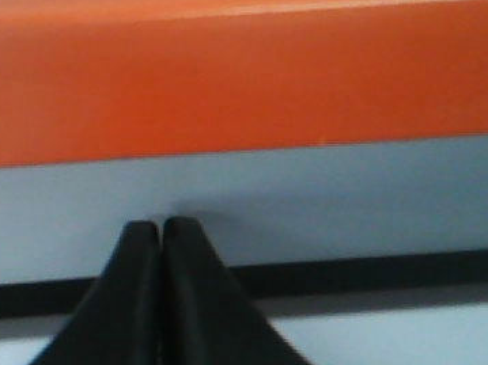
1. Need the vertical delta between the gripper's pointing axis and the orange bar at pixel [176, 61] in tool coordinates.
Up: 4.1 cm.
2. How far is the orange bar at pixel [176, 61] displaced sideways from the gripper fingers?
Right: 0.2 cm.
